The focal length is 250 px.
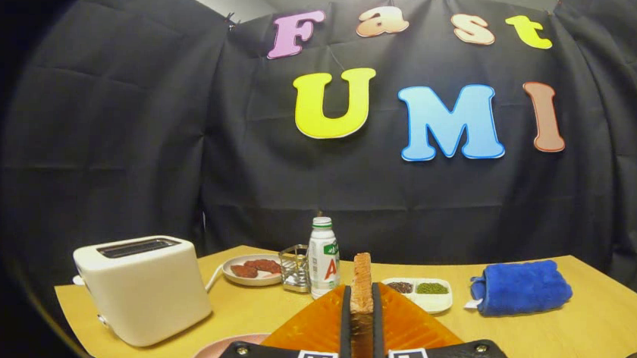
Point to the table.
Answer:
(591,348)

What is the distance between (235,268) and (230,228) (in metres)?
0.411

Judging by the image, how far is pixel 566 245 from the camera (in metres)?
0.515

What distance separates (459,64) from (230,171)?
1.026 m

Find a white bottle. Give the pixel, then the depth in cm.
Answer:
[324, 258], 45.7 cm

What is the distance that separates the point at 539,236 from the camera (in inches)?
22.43

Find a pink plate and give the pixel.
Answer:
[216, 356]

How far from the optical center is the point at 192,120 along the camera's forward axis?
101.7 centimetres

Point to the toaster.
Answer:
[142,286]

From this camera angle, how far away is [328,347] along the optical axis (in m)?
0.070

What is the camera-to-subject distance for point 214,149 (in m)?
1.053

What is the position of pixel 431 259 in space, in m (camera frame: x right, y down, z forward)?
(0.357, 0.300, 0.707)

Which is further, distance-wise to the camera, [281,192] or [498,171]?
[281,192]

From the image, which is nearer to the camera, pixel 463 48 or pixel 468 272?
pixel 468 272

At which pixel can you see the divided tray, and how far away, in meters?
[420, 292], 0.435 meters

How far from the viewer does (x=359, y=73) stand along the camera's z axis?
33.43 inches

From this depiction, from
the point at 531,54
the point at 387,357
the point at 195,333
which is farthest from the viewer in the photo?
the point at 531,54

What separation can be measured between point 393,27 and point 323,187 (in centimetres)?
81.5

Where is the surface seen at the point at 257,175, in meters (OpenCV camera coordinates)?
(-0.241, -0.016, 0.957)

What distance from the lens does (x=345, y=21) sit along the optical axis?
2.969 feet

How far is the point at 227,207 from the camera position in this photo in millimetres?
1005

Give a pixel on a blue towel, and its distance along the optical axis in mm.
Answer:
[521,287], 294 mm

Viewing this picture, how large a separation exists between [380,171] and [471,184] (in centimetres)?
30.5
